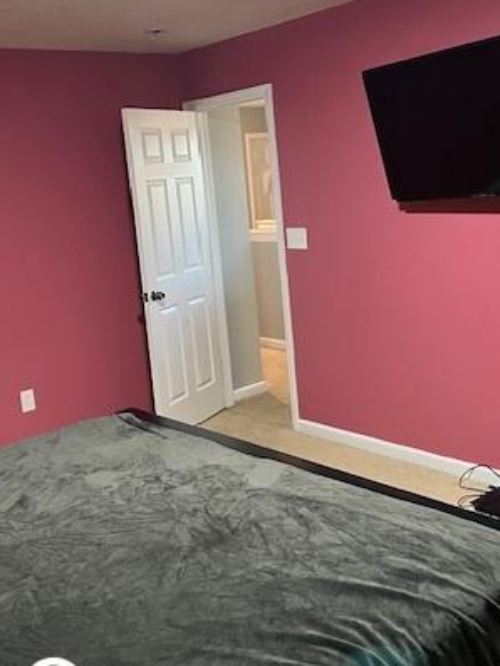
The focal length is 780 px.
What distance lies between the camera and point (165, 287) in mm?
4650

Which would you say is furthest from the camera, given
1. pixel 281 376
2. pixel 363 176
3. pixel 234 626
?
pixel 281 376

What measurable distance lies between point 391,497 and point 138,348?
9.63 feet

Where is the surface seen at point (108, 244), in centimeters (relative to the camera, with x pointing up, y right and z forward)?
(53, -84, 459)

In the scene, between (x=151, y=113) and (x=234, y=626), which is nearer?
(x=234, y=626)

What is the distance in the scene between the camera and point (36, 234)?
14.1ft

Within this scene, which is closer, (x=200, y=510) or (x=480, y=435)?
(x=200, y=510)

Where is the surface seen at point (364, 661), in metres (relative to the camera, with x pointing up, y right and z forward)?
(-0.59, 0.21, 1.44)

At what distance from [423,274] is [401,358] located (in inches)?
18.7

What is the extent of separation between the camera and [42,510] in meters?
2.19

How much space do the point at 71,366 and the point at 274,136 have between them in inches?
68.9

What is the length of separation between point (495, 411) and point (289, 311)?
4.51ft

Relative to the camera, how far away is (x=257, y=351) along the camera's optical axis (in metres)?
5.53

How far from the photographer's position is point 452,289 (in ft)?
11.9

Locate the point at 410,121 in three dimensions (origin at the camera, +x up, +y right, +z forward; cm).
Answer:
(94, 71, 338)

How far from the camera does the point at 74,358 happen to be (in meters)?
4.53

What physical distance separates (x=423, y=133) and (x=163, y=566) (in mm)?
2276

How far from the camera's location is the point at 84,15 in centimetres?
348

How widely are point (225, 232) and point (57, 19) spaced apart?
2.00m

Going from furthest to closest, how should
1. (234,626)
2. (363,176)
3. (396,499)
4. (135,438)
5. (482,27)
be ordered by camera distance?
(363,176)
(482,27)
(135,438)
(396,499)
(234,626)

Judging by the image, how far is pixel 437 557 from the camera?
1730mm

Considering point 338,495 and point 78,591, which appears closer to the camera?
point 78,591

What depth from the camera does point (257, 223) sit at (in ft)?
21.4
